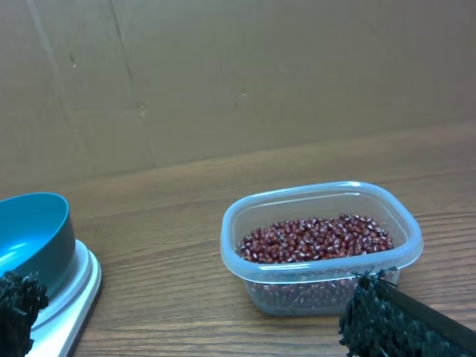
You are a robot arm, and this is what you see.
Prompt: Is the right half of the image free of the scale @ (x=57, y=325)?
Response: yes

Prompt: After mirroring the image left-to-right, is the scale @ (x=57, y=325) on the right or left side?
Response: right

